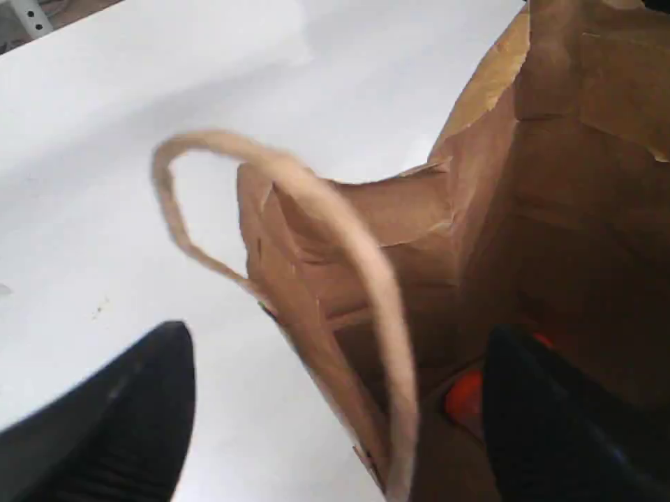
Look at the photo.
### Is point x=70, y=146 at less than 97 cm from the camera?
Yes.

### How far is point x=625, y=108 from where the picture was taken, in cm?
28 cm from the camera.

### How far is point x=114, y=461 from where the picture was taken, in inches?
It's about 3 in away.

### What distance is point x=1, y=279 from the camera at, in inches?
Roughly 24 in from the viewpoint.

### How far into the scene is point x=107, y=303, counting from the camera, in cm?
It's roughly 57 cm from the lens.

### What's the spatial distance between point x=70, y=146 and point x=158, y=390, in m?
I get 0.71 m.

